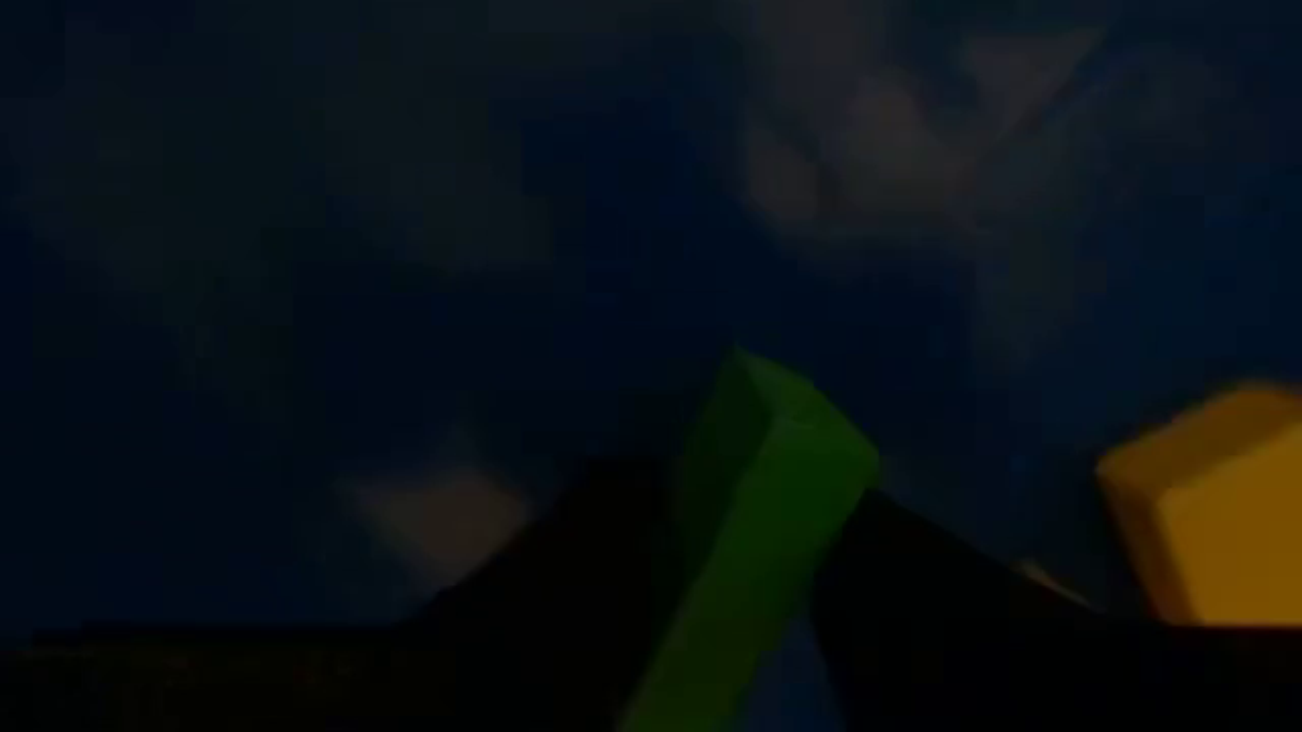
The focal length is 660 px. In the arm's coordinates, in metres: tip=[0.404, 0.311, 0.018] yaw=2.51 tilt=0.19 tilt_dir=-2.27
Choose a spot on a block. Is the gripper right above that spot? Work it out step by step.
Block: pixel (743, 531)
Where the gripper would land: (716, 486)
Error right in the image ≈ 0.001 m
Error up in the image ≈ 0.002 m
Image right, in the arm's axes = (cos(yaw), sin(yaw)) = (cos(2.51), sin(2.51)) = (-0.807, 0.590)
Image up, in the arm's axes = (-sin(yaw), cos(yaw)) = (-0.590, -0.807)
Move = error right · image right + error up · image up = 0.001 · (-0.807, 0.590) + 0.002 · (-0.590, -0.807) = (-0.002, -0.001) m
Target = tip + move = (0.404, 0.311) + (-0.002, -0.001) = (0.402, 0.310) m
Length of the move = √((-0.002)² + (-0.001)²) = 0.002 m
Lined up (within 0.02 m)? 0.002 < 0.02, so yes
